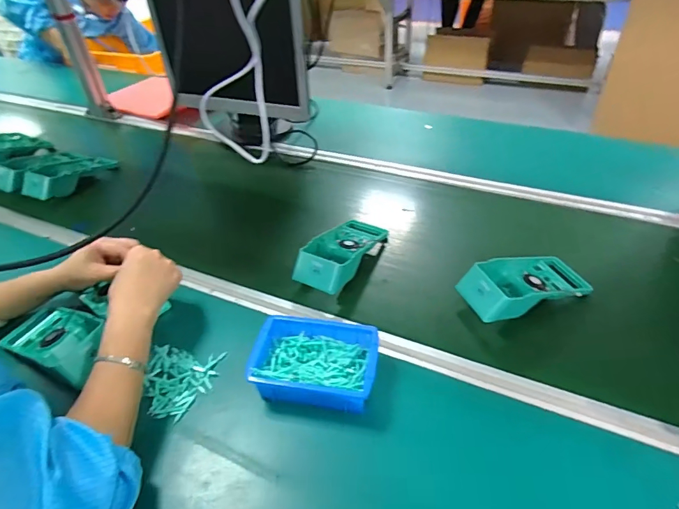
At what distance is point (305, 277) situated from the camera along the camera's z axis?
639 millimetres

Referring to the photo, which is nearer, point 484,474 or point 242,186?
point 484,474

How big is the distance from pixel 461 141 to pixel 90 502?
3.329 ft

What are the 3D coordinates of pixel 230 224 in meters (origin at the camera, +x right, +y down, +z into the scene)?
(-0.208, -0.057, 0.821)

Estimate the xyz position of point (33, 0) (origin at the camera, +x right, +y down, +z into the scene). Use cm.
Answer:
(-91.7, -76.2, 128.6)

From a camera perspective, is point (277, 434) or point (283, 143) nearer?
point (277, 434)

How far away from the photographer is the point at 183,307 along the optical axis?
625 millimetres

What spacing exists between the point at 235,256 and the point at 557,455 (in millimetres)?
543

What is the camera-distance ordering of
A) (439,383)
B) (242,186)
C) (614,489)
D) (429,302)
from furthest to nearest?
(242,186) → (429,302) → (439,383) → (614,489)

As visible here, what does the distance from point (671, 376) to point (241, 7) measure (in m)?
0.616

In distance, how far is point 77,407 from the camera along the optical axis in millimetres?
439

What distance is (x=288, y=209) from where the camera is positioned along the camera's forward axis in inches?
33.33

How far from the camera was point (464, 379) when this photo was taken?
53.5cm

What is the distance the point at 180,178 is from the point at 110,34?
100.1cm

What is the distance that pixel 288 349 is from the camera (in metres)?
0.539

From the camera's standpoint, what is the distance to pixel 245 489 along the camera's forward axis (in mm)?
448

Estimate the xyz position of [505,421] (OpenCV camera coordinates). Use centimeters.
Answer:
(19.3, 19.4, 49.8)

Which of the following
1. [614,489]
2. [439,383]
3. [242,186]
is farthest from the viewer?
[242,186]

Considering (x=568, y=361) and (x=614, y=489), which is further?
(x=568, y=361)

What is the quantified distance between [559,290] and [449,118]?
2.043 ft

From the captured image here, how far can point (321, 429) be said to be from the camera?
1.607ft

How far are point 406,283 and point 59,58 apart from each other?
5.004ft

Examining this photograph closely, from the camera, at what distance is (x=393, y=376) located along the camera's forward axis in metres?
0.533
